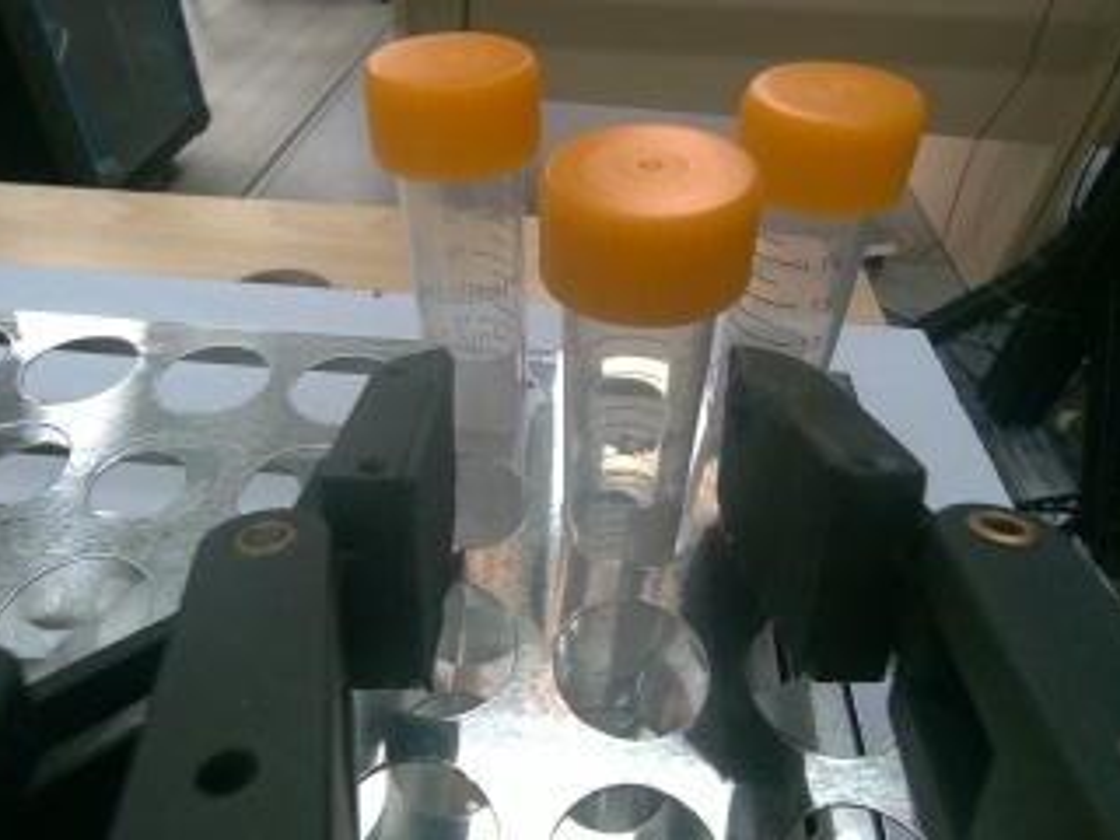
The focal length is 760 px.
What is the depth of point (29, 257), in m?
0.33
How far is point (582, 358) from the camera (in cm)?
8.0
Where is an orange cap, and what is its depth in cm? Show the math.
Pixel: (652, 190)
Opposite edges: (544, 225), (757, 225)
Span in pixels = 757 − 544 = 213 px
Real span ≈ 2.0 cm
Distance = focal length × real span / span in pixels = 760 × 2.0 / 213 = 7.1 cm
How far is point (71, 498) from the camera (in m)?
0.11
